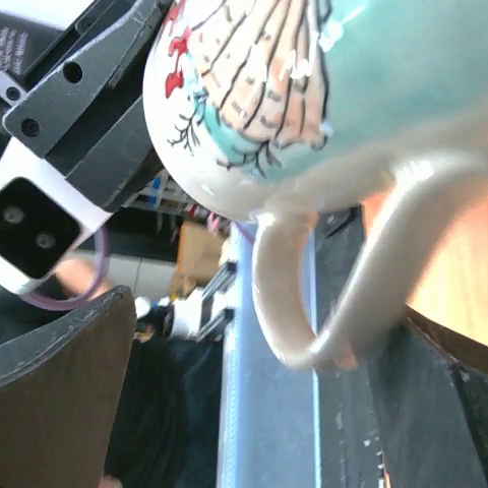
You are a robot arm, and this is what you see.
Input: If the picture loses rows of pixels from its bottom, does the mug located at 324,102 outlast the pale handle located at 443,178?
Output: Yes.
Input: If x increases rightward in the image, is the image x of the mug located at 324,102 minus the image x of the pale handle located at 443,178 negative or positive?
Output: Negative.
Input: If the arms must not cross, with one working from the image's left and the other from its right, which object goes to the right arm, the pale handle located at 443,178 or the mug located at 324,102?
Output: The pale handle.
